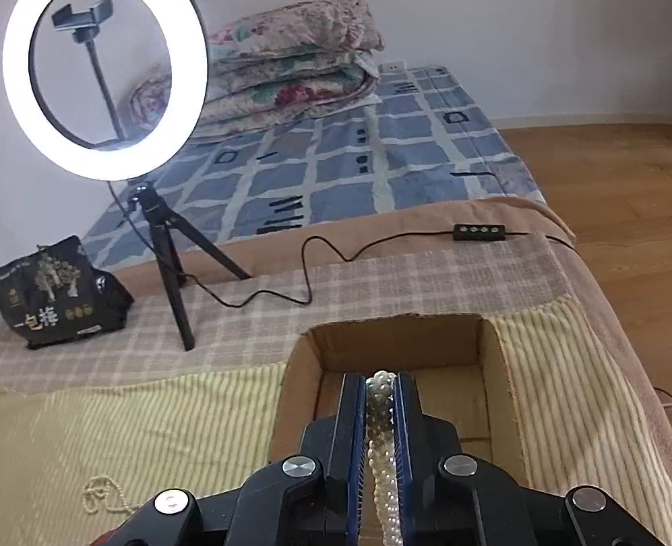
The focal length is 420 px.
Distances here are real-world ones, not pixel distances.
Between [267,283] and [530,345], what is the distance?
1.098 feet

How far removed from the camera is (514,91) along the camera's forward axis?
57.07 inches

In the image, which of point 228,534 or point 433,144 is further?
point 433,144

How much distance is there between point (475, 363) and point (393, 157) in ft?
1.76

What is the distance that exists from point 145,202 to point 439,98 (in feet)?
2.97

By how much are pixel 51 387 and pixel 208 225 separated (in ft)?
1.32

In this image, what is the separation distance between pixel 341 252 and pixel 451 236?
0.15m

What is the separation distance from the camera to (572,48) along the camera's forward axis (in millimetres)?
1289

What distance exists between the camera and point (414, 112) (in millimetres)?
1007

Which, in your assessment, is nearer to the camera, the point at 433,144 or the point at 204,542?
the point at 204,542

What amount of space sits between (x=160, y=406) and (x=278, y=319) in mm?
173

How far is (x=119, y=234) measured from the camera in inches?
32.88

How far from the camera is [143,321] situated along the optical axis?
546mm

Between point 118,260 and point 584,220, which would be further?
point 584,220

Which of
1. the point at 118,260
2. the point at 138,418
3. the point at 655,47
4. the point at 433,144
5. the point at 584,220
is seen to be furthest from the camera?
the point at 655,47

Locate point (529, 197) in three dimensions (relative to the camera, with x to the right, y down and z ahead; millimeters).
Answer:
(293, -117, 578)

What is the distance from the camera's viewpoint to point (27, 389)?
1.584 feet

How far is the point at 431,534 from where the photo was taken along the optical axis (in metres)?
0.06

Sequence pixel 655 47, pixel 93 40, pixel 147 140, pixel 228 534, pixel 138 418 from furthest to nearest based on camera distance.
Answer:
pixel 655 47 > pixel 138 418 > pixel 147 140 > pixel 93 40 > pixel 228 534

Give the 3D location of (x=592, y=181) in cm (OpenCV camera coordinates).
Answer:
(82.0, -30.2, 113.3)

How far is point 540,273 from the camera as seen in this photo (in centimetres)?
43.7

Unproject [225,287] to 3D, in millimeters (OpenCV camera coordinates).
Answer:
(-152, 19, 559)

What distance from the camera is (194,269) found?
61.3cm
